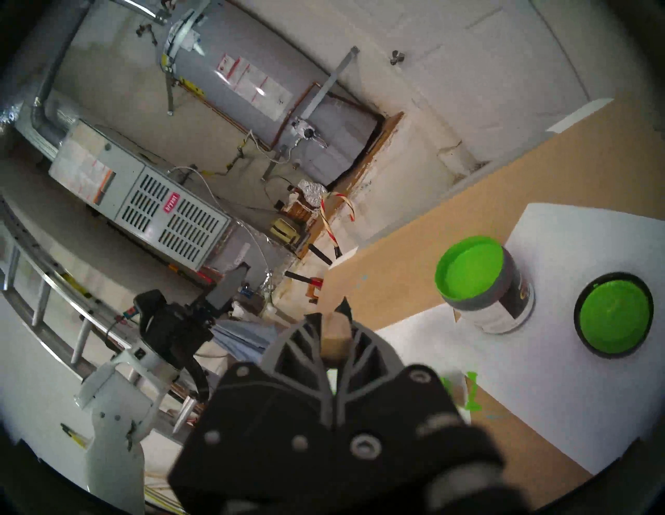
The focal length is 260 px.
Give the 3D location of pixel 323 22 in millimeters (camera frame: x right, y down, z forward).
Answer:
(-33, -1255, 1211)

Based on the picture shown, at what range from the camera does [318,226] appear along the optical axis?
158.4cm

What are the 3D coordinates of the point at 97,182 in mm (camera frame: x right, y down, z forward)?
(-1197, -356, 1103)

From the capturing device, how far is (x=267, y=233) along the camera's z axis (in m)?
1.679

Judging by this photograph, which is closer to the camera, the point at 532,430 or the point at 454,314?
the point at 532,430

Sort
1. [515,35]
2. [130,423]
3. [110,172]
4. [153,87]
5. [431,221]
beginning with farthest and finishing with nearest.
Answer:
[153,87] → [110,172] → [515,35] → [431,221] → [130,423]

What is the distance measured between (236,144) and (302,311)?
136.9 centimetres

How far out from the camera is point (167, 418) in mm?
1108

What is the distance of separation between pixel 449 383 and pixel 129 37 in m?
2.781

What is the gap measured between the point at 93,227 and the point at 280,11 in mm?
1834

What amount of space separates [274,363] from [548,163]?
0.396 metres

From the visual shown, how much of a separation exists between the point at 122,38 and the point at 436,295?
274.8 cm

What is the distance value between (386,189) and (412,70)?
672 millimetres

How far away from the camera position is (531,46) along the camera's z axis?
0.687 meters

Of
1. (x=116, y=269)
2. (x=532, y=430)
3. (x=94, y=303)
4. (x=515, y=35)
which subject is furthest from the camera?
(x=116, y=269)

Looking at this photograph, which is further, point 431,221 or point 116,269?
point 116,269

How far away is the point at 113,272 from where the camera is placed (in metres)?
1.279

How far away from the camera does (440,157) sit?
1654 millimetres

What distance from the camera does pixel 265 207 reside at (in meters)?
2.034

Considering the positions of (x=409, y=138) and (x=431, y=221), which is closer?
(x=431, y=221)

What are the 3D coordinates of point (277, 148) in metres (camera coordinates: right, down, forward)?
(-0.348, -0.690, 1.657)

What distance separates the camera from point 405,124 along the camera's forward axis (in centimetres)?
153.8

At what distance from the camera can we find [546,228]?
24.8cm
